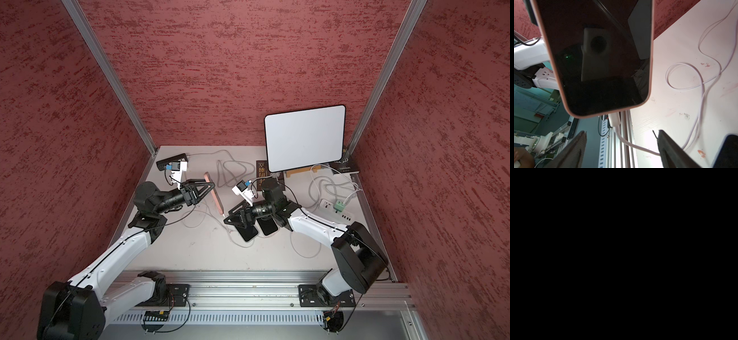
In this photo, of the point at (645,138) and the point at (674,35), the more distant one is the point at (674,35).
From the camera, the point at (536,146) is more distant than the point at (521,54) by 46.1 centimetres.
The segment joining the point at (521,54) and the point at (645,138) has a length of 41.4 centimetres.
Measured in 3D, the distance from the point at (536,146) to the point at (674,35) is 115.3 centimetres.
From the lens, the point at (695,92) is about 26.3 centimetres away.
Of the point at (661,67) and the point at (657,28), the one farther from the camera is the point at (657,28).
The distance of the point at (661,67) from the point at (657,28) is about 29.8 centimetres.
